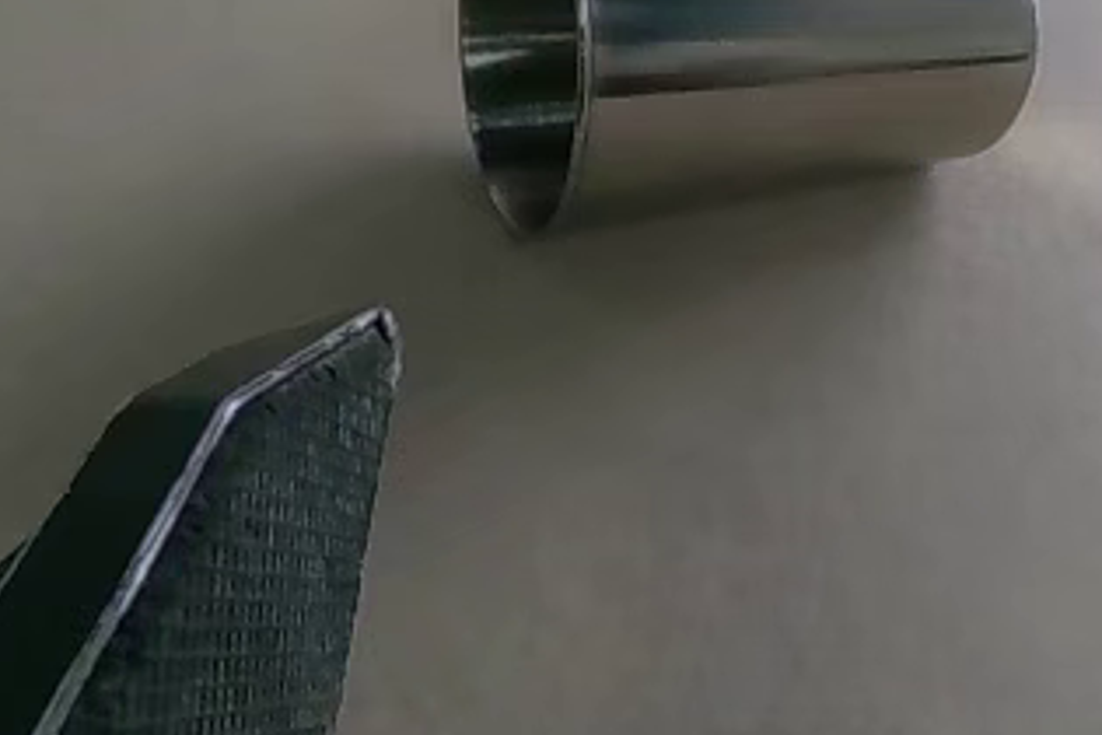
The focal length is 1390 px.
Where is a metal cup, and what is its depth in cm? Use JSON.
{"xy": [683, 29], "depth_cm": 18.5}
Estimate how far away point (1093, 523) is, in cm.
17.5
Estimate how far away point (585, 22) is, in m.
0.177
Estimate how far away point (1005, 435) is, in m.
0.184
